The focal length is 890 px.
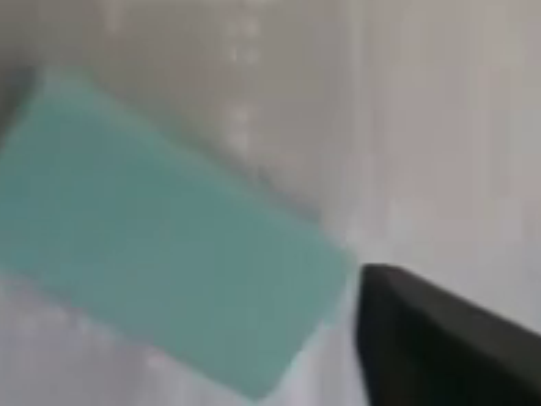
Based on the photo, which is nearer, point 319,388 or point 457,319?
point 457,319

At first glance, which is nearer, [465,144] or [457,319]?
[457,319]

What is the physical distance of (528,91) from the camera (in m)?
0.175

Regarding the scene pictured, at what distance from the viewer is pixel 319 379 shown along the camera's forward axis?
180 mm

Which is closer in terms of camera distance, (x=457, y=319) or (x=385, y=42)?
(x=457, y=319)

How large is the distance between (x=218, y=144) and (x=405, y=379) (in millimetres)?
71

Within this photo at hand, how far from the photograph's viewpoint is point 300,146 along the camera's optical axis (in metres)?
0.164

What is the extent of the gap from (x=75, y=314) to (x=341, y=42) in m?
0.067

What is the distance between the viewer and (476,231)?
0.593ft

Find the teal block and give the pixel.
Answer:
[149,231]

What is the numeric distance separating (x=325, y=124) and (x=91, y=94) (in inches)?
1.72

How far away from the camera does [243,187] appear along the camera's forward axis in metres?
0.156

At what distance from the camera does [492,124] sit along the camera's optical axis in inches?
6.88

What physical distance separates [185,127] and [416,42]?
4.3 centimetres

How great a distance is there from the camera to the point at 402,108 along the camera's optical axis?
0.168 metres

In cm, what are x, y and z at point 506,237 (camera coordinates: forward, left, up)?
(18.3, -4.3, -0.6)

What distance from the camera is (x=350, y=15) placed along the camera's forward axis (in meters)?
0.160

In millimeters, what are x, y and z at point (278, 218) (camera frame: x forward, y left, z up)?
(158, -1, -2)
